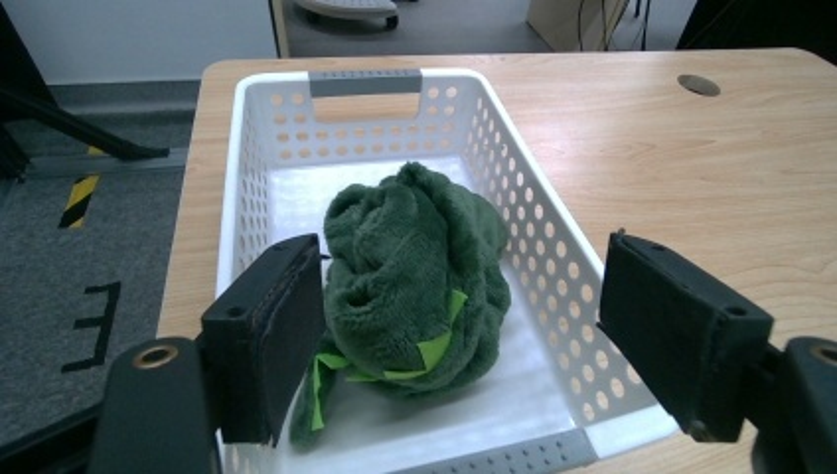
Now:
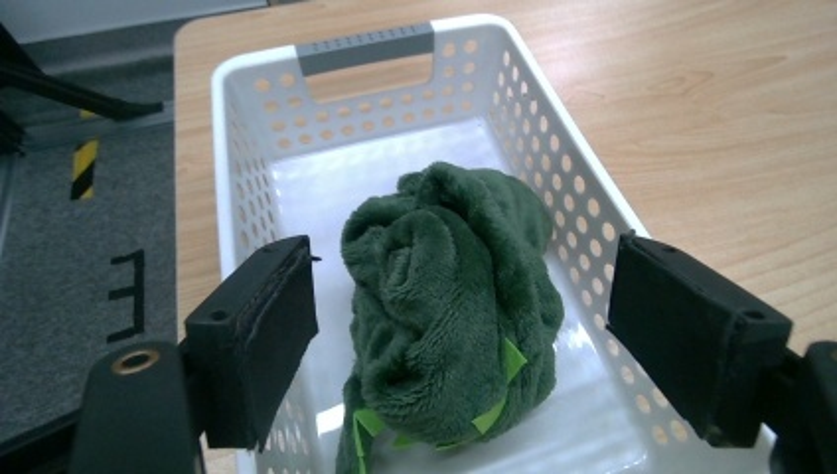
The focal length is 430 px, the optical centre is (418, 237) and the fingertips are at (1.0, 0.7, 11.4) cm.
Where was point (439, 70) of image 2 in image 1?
[424, 108]
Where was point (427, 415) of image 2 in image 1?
[379, 324]
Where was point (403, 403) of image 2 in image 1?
[360, 312]
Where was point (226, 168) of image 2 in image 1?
[236, 164]
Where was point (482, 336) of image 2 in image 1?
[432, 274]
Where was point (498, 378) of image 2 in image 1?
[442, 311]
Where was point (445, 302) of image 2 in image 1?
[404, 240]
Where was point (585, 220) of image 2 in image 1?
[542, 241]
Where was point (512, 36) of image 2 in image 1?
[485, 86]
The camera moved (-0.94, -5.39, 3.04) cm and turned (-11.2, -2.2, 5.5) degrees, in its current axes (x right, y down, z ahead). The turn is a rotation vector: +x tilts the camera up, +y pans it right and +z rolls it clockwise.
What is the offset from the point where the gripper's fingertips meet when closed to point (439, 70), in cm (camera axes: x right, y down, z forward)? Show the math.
Match in image 1: (424, 108)
Lens distortion: small
Without the rotation = (424, 108) rotated by (11.2, 2.2, -5.5) degrees = (424, 9)
Shift in y = 9 − 70 = -61 px
Pixels from centre = 9 − 237 = -228 px
Depth = (focal length × move down − pixels from centre × move ahead) / shift = (430 × (-5.39) − (-228) × 3.04) / (-61) = (-2317.7 − (-693.12)) / (-61) = -1624.58 / (-61) = 26.6 cm
Right of the camera = (x − centre x) × depth / focal length = (439 − 418) × 26.6 / 430 = 1.3 cm
Down from the camera = (y − centre y) × depth / focal length = (70 − 237) × 26.6 / 430 = -10.3 cm
From the fingertips = (right, down, depth) − fingertips = (1.3, -10.3, 26.6) − (1.0, 0.7, 11.4) = (0.3, -11.0, 15.2) cm
Between the fingers? no
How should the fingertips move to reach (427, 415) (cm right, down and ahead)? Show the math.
Match in image 1: (379, 324)
Lens distortion: small
Without the rotation = (379, 324) rotated by (11.2, 2.2, -5.5) degrees = (401, 241)
Shift in y = 241 − 415 = -174 px
Pixels from centre = 241 − 237 = 4 px
Depth = (focal length × move down − pixels from centre × move ahead) / shift = (430 × (-5.39) − 4 × 3.04) / (-174) = (-2317.7 − 12.16) / (-174) = -2329.86 / (-174) = 13.4 cm
Right of the camera = (x − centre x) × depth / focal length = (427 − 418) × 13.4 / 430 = 0.3 cm
Down from the camera = (y − centre y) × depth / focal length = (415 − 237) × 13.4 / 430 = 5.5 cm
From the fingertips = (right, down, depth) − fingertips = (0.3, 5.5, 13.4) − (1.0, 0.7, 11.4) = (-0.7, 4.8, 2.0) cm
Between the fingers? no
